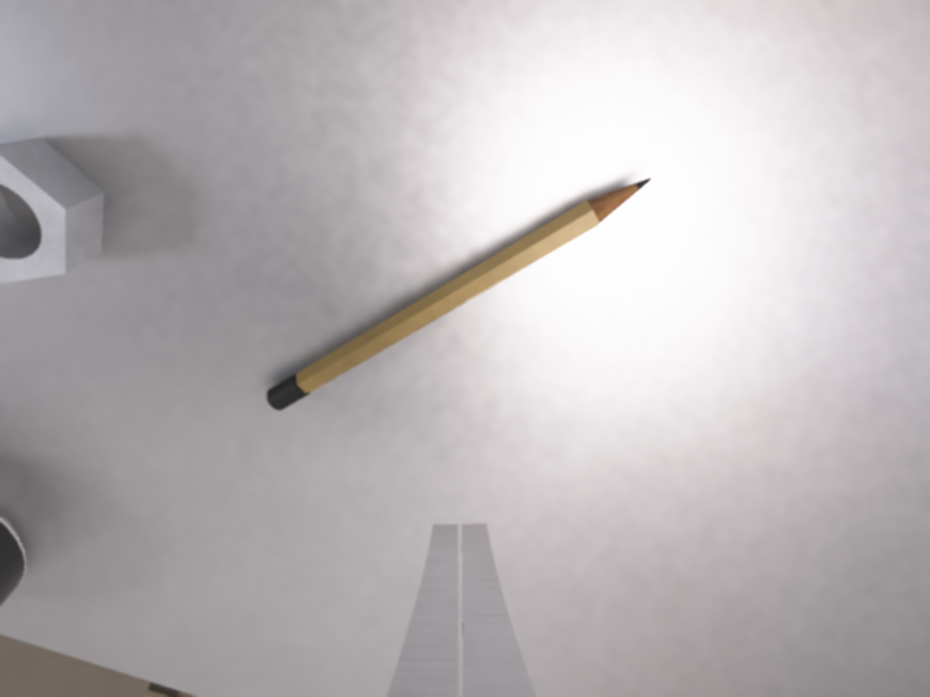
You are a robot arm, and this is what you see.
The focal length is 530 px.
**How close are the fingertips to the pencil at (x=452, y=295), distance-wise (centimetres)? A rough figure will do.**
approx. 7 cm

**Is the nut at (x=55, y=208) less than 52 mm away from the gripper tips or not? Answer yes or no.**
no

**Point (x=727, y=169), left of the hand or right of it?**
right

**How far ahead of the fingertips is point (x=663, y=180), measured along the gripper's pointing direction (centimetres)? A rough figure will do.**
approx. 6 cm

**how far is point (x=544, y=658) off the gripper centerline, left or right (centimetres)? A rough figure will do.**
right by 4 cm

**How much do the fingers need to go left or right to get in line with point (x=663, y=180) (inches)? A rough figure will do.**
right by 2 in

